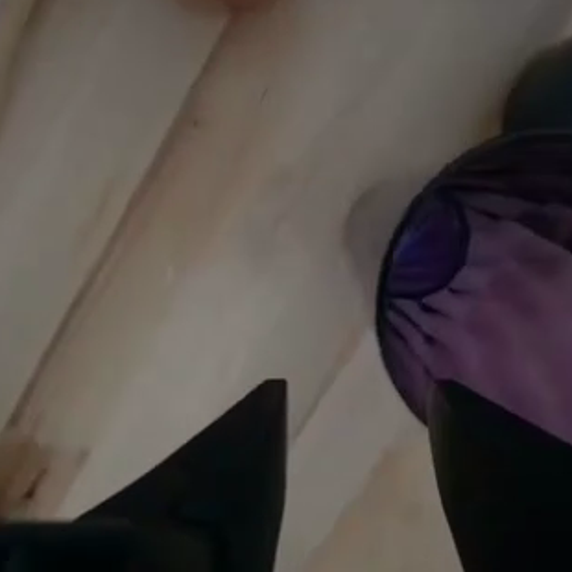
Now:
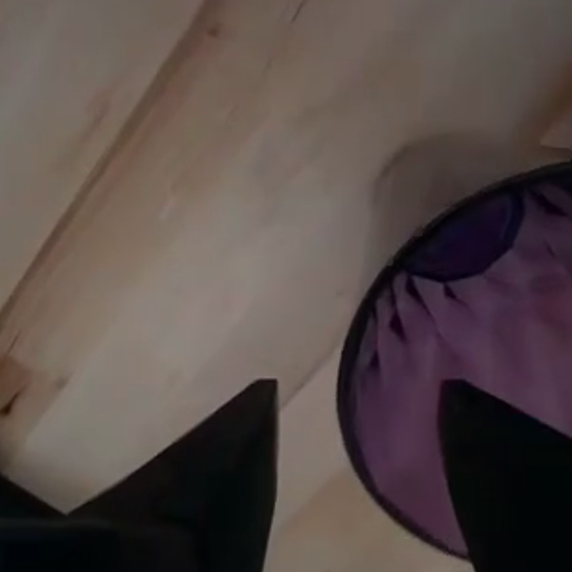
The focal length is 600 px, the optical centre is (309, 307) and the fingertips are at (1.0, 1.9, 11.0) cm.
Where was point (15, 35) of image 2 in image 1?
[26, 149]
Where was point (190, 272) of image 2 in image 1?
[194, 331]
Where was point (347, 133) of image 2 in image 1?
[316, 187]
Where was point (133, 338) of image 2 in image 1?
[148, 401]
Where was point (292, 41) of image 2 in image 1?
[261, 121]
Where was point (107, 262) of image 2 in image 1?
[119, 334]
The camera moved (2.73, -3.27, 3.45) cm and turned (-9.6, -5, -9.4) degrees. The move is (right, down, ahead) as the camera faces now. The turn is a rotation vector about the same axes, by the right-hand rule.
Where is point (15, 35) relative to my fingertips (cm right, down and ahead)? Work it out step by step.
In image 1: (26, 149)
Lens distortion: small
Corrected for the turn = (26, 149) rotated by (9.6, 5, 9.4) degrees = (110, 1)
Disparity in x = 110 - 15 = 95 px
Pixels from centre = 110 - 309 = -199 px
Depth = (focal length * move right - pixels from centre * move ahead) / disparity = (600 * 2.73 - (-199) * 3.45) / 95 = (1638 - (-686.55)) / 95 = 2324.55 / 95 = 24.5 cm
Right of the camera = (x - centre x) * depth / focal length = (15 - 309) * 24.5 / 600 = -12.0 cm
Down from the camera = (y - centre y) * depth / focal length = (35 - 307) * 24.5 / 600 = -11.1 cm
Offset = (right, down, depth) - fingertips = (-12.0, -11.1, 24.5) - (1.0, 1.9, 11.0) = (-13.0, -13.0, 13.5) cm
Is that point where the fingertips would close? no
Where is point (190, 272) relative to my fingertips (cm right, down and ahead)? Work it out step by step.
In image 1: (194, 331)
Lens distortion: small
Corrected for the turn = (194, 331) rotated by (9.6, 5, 9.4) degrees = (252, 216)
Disparity in x = 252 - 190 = 62 px
Pixels from centre = 252 - 309 = -57 px
Depth = (focal length * move right - pixels from centre * move ahead) / disparity = (600 * 2.73 - (-57) * 3.45) / 62 = (1638 - (-196.65)) / 62 = 1834.65 / 62 = 29.6 cm
Right of the camera = (x - centre x) * depth / focal length = (190 - 309) * 29.6 / 600 = -5.9 cm
Down from the camera = (y - centre y) * depth / focal length = (272 - 307) * 29.6 / 600 = -1.7 cm
Offset = (right, down, depth) - fingertips = (-5.9, -1.7, 29.6) - (1.0, 1.9, 11.0) = (-6.9, -3.6, 18.6) cm
Is that point where the fingertips would close? no
